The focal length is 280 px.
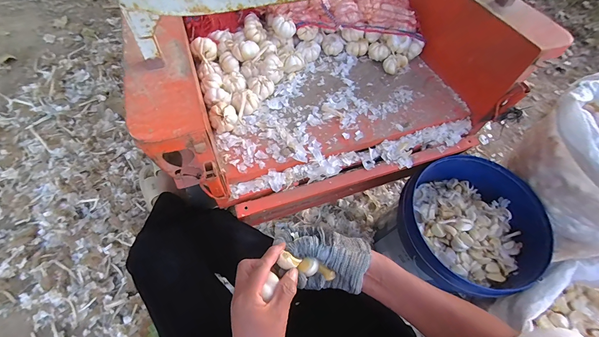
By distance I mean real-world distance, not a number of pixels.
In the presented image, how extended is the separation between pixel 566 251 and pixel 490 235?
0.195 metres

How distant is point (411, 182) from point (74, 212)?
1.031m

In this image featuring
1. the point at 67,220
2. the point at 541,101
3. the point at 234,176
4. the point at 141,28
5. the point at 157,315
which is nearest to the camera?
the point at 141,28

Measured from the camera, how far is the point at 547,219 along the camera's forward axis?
2.093ft

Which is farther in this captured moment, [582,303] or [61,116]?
[61,116]

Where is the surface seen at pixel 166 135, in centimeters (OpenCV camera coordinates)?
(-17.4, -4.4, 35.9)

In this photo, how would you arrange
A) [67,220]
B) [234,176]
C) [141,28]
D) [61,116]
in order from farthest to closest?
[61,116], [67,220], [234,176], [141,28]

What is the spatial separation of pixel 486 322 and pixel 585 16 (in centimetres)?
257.4

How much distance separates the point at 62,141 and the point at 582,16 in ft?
10.005

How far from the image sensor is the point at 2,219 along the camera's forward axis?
900 mm

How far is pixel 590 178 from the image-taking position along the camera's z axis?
516mm

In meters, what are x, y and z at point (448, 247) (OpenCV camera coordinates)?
(0.344, 0.181, 0.653)

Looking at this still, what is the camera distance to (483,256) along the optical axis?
2.124ft

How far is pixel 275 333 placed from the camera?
0.295 m

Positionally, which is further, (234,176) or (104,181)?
(104,181)

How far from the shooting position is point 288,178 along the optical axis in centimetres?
57.1

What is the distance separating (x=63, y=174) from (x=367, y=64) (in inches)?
40.17

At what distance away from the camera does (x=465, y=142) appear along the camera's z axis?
67.7cm

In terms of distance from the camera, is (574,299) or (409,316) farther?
(574,299)

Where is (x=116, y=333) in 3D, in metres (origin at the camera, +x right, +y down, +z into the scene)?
(-0.498, 0.449, 0.750)

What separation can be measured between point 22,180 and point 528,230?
151.5 cm

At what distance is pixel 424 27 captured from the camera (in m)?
0.762

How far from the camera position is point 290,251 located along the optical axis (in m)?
0.348
